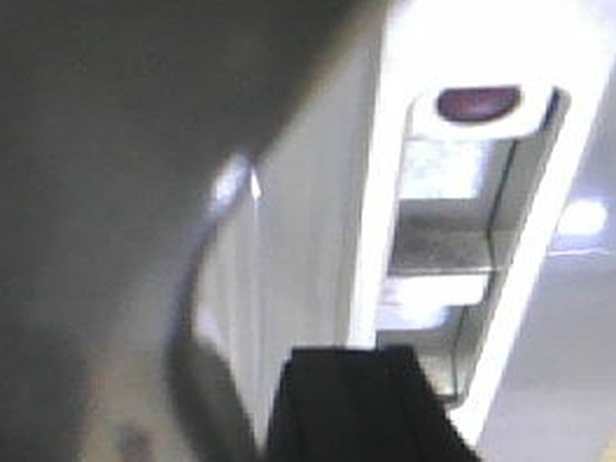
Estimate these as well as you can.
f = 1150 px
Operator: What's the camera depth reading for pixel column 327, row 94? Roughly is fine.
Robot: 16 centimetres
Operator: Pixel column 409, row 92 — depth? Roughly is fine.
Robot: 15 centimetres
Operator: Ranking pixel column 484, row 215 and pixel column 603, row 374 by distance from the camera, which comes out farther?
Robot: Pixel column 603, row 374
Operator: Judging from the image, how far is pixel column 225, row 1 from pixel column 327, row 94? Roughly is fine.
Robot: 5 centimetres
